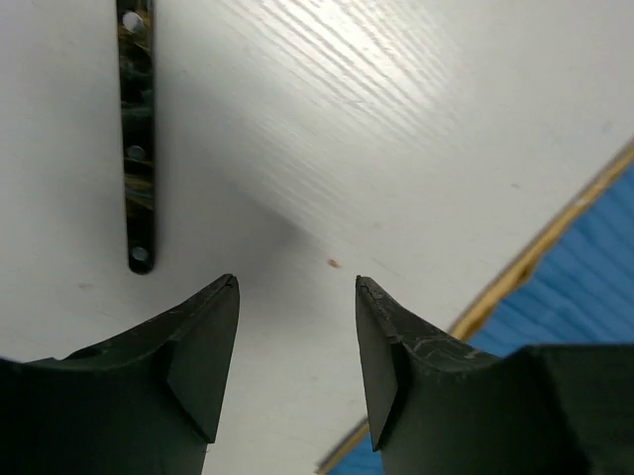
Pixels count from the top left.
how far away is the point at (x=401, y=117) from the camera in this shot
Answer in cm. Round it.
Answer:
17 cm
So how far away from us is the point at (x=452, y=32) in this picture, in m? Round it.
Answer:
0.16 m
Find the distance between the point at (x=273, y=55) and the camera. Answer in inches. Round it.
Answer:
6 in
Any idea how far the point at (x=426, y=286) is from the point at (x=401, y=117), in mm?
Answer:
95 mm
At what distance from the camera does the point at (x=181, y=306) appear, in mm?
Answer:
109 mm
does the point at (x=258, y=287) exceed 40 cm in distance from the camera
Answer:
no
